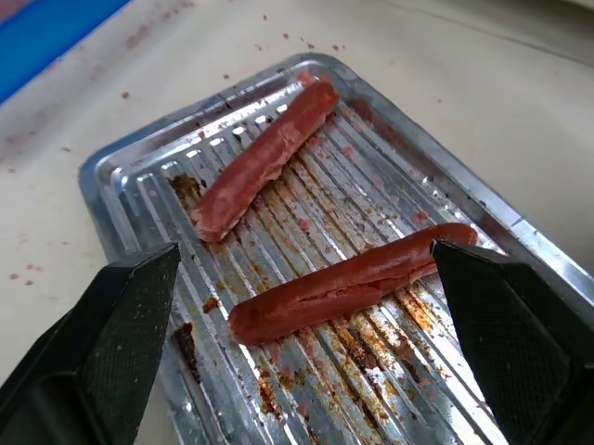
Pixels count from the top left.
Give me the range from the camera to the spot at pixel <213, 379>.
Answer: I'd say 0.127 m.
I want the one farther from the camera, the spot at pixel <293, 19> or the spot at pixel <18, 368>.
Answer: Looks like the spot at pixel <293, 19>.
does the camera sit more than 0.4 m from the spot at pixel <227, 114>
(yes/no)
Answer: No
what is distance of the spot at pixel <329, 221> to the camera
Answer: 0.156 m or so.
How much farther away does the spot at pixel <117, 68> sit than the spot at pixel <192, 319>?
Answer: Looks like 0.077 m.
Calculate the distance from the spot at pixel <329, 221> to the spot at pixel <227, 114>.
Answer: The distance is about 0.079 m.
